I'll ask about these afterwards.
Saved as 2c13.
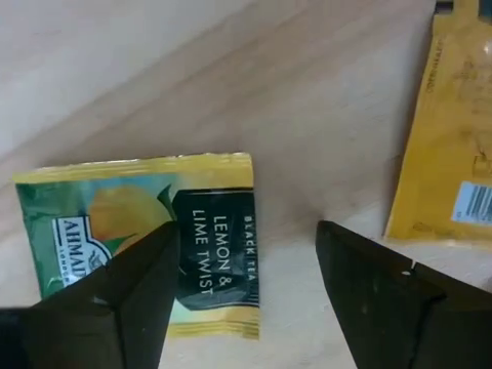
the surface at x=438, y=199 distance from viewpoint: 10 cm
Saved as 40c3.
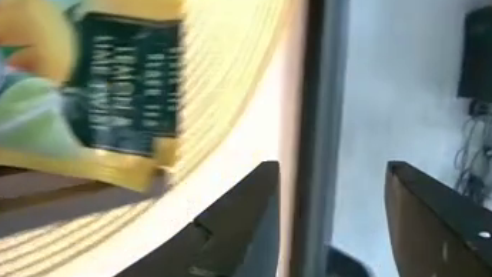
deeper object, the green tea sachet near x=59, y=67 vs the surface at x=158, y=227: the surface at x=158, y=227
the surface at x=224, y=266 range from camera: 6 cm
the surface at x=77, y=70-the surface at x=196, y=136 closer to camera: the surface at x=77, y=70
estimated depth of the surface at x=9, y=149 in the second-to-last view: 10 cm
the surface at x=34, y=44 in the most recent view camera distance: 14 cm
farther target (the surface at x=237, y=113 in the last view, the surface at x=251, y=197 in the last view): the surface at x=237, y=113 in the last view
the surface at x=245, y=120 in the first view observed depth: 10 cm
